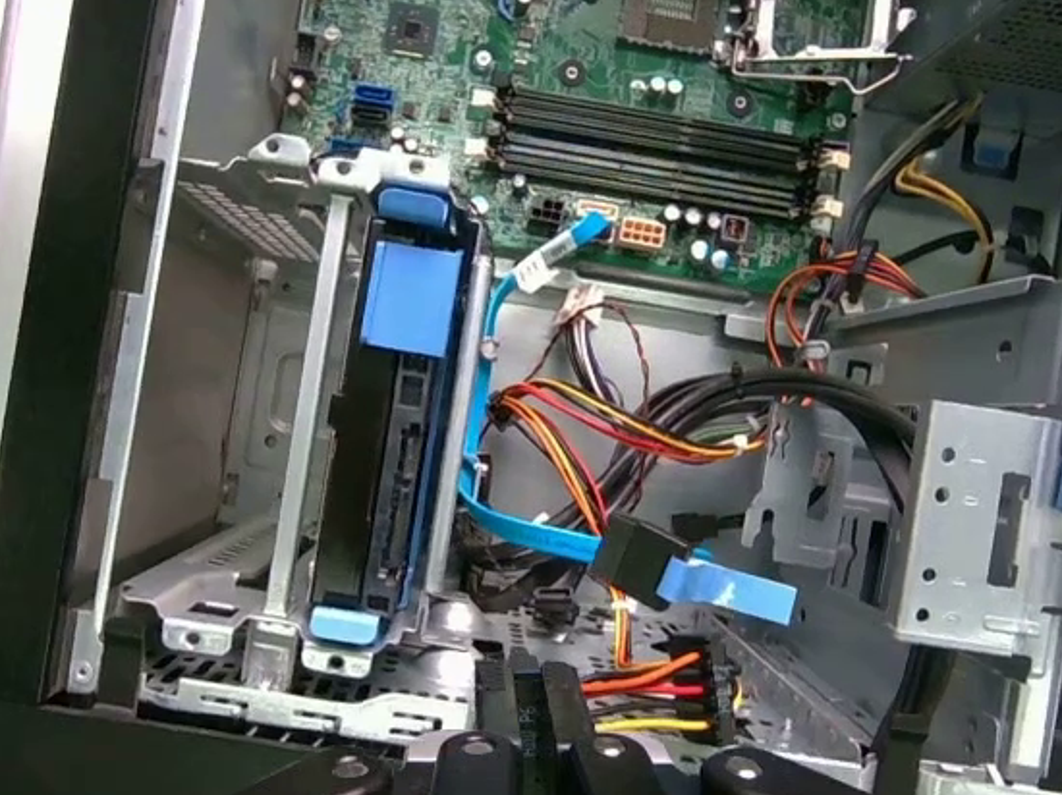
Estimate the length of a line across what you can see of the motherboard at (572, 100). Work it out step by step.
True size ≈ 24.8 cm
Edge pixels: (282, 88), (850, 112)
Size in pixels = √((850 − 282)² + (112 − 88)²) = 569 px
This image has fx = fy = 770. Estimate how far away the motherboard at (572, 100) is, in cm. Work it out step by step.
Distance = focal length × true size / size in pixels = 770 × 24.8 / 569 = 33.6 cm
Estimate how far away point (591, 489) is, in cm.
27.4
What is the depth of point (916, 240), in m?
0.34
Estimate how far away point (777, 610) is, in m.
0.15
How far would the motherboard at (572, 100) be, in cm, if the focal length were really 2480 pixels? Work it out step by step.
Distance = focal length × true size / size in pixels = 2480 × 24.8 / 569 = 108.1 cm
